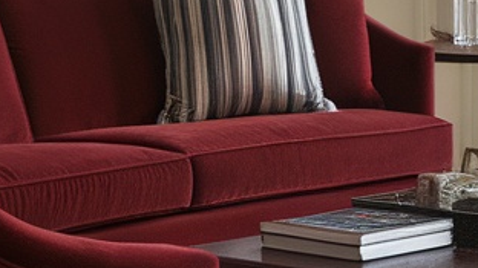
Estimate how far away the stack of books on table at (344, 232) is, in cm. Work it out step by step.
Edges: (260, 228), (452, 242)
Actual size ≈ 36.3 cm
Size in the image = √((452 - 260)² + (242 - 228)²) = 193 px
Focal length ≈ 2150 px
Distance from the camera = focal length × actual size / size in the image = 2150 × 36.3 / 193 = 404.4 cm
